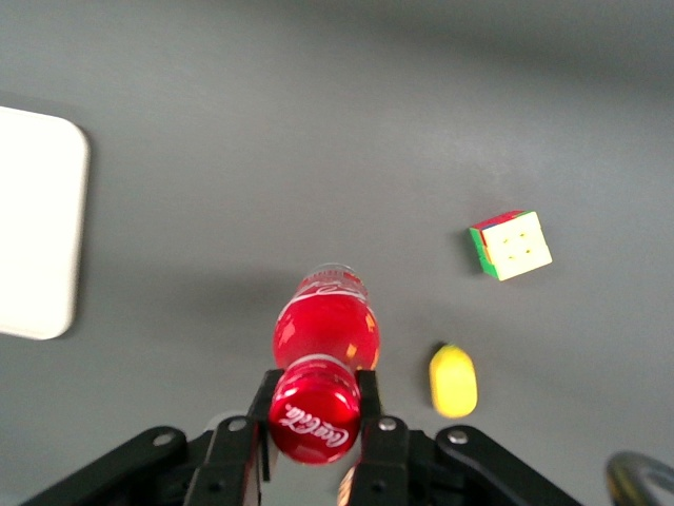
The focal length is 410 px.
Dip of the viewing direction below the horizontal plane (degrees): 82
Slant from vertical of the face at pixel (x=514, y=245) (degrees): 88
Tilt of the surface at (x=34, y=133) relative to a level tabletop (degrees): 0
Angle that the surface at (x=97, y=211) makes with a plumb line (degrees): 90
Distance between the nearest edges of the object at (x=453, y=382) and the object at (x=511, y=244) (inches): 3.2
